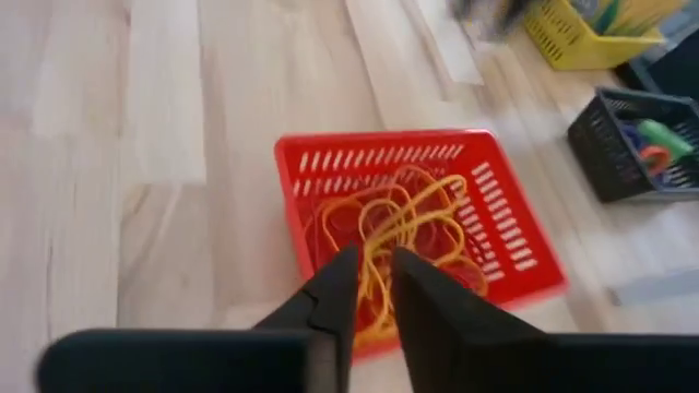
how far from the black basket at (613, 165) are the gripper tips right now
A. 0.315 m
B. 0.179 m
A
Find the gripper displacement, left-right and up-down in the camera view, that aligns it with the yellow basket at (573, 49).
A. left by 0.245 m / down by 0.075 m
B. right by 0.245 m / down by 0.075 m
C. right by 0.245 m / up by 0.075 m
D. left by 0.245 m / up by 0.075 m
C
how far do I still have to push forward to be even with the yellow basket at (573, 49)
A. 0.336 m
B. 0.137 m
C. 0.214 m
A
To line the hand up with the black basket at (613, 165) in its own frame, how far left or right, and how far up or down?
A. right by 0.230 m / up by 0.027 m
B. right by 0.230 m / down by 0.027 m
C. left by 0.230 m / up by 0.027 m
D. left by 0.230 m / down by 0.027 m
B
